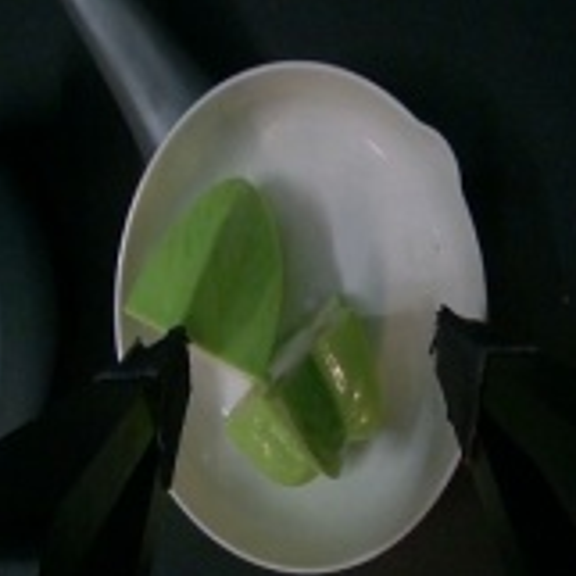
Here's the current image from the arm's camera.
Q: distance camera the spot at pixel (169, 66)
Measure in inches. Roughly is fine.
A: 7
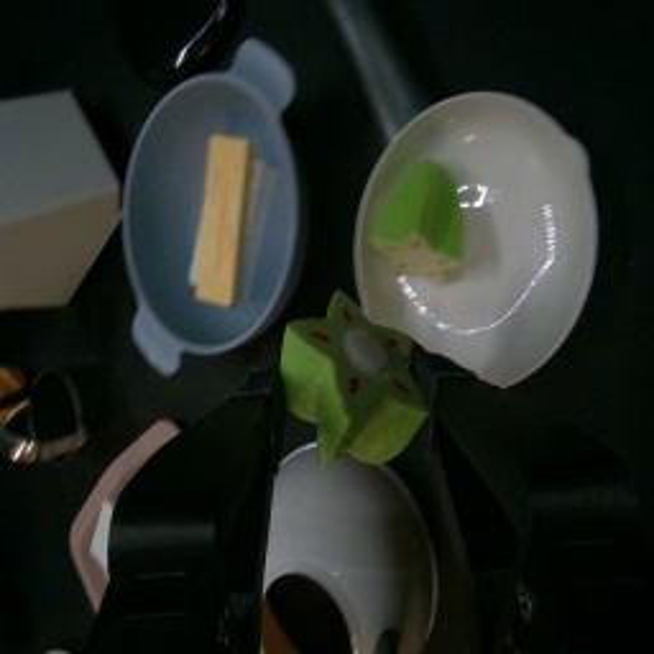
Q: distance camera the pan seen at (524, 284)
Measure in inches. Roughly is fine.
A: 9
